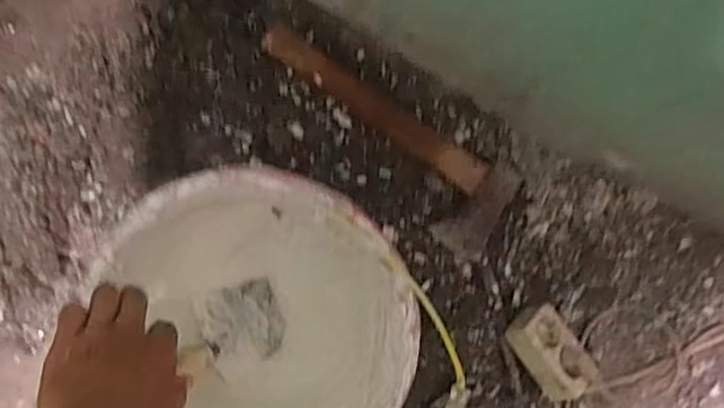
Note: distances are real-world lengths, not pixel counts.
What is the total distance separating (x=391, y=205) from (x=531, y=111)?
197mm

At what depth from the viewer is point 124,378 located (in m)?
0.48

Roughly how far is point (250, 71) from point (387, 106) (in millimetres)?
161

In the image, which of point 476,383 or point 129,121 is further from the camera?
point 476,383

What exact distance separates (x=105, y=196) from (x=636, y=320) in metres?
0.66

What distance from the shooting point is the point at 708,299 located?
85.6cm

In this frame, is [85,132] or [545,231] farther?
[545,231]

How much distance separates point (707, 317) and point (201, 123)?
67.5 cm

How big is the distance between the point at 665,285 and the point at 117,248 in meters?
0.66

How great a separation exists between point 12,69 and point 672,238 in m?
0.80

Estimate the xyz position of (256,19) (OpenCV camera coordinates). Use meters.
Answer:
(-0.117, -0.205, 0.749)

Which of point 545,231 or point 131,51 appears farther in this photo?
point 545,231

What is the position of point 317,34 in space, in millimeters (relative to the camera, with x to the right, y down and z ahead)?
(-51, -193, 766)

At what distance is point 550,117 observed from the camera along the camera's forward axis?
29.73 inches

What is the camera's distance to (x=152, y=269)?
690 mm

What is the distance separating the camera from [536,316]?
800 millimetres

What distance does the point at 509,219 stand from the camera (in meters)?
0.82

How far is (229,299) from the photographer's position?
0.72 meters

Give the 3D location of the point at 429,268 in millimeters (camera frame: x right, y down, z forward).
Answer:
(80, 77, 801)

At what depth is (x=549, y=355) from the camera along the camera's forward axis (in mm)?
782

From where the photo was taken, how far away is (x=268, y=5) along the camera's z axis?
2.460ft
